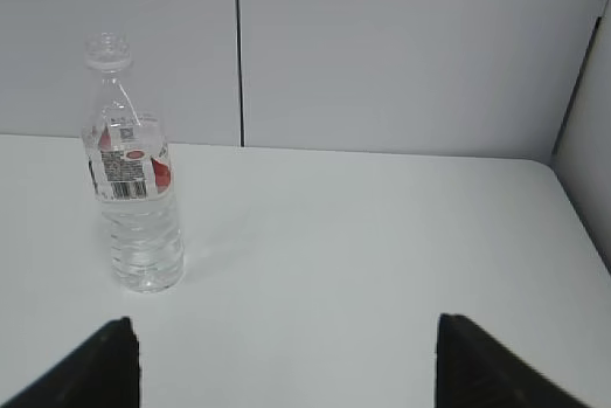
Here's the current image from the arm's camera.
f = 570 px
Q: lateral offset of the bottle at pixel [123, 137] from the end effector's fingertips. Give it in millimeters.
Left by 117 mm.
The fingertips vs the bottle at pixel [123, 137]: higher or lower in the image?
Lower.
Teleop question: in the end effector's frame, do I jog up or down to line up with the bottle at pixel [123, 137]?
Down.
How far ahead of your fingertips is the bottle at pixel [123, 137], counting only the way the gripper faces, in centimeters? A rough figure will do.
33 cm.
